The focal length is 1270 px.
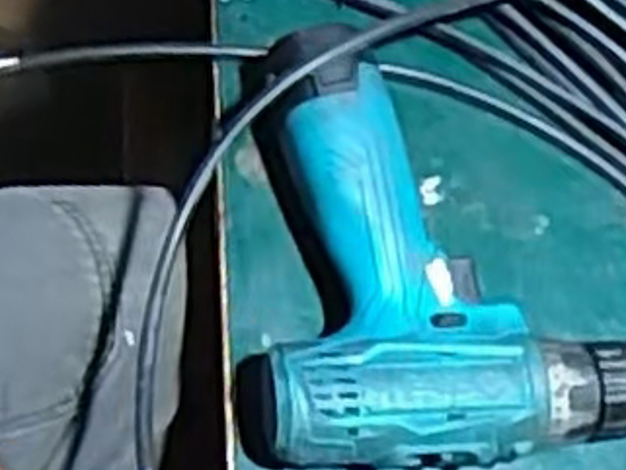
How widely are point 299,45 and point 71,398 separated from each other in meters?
0.194

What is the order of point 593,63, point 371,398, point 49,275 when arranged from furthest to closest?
point 593,63 > point 49,275 > point 371,398

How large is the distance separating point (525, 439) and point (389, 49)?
0.209 meters

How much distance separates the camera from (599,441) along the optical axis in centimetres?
58.6

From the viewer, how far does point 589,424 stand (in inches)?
21.59

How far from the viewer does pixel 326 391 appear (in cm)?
52.6

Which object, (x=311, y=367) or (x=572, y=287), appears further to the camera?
(x=572, y=287)

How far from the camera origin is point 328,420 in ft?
1.719

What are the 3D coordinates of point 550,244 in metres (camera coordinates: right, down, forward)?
(0.114, 0.004, 0.626)

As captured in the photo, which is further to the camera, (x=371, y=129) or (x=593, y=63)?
(x=593, y=63)

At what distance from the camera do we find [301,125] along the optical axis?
1.868 feet

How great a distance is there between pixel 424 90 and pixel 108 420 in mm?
225

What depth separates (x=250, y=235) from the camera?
0.592 meters

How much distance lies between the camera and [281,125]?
574mm

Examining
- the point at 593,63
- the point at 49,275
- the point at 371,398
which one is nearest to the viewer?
the point at 371,398

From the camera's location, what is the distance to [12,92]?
134.2 cm

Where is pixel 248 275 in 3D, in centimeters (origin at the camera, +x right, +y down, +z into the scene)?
(-3.0, 1.9, 58.7)

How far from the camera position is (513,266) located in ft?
2.030

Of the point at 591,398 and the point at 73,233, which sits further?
the point at 73,233

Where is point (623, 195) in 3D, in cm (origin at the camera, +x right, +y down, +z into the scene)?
(15.2, -2.0, 64.3)

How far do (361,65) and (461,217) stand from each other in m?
0.094

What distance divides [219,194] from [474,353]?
0.139m

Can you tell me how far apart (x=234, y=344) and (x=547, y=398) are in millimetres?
136
